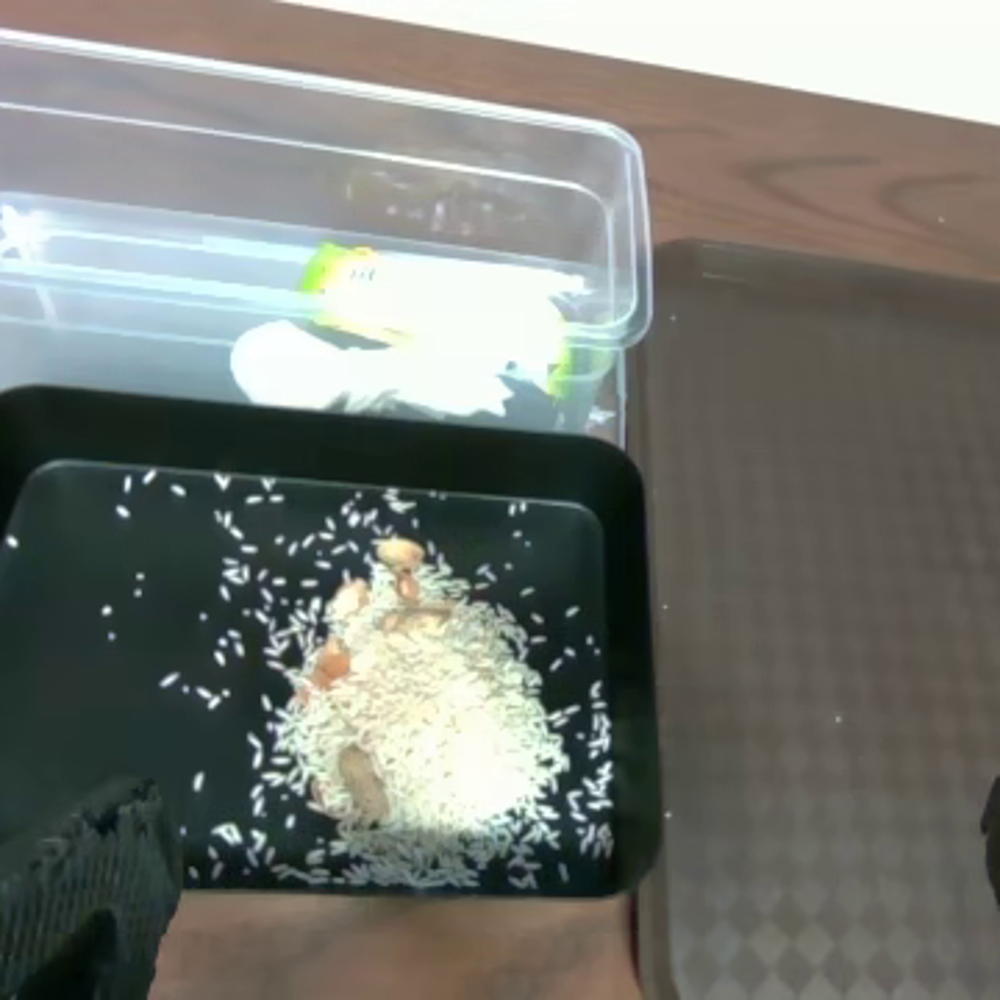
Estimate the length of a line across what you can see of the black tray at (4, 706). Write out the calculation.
Actual span ≈ 18.5 cm
Edge pixels: (225, 886), (235, 406)
Apparent span = √((235 - 225)² + (886 - 406)²) = 480 px
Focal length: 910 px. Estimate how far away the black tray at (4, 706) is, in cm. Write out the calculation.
Distance from the camera = focal length · actual span / apparent span = 910 · 18.5 / 480 = 35.1 cm
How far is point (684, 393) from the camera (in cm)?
46.6
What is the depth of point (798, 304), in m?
0.515
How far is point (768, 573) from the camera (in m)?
0.418
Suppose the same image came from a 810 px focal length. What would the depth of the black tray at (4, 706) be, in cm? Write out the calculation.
Distance from the camera = focal length · actual span / apparent span = 810 · 18.5 / 480 = 31.2 cm
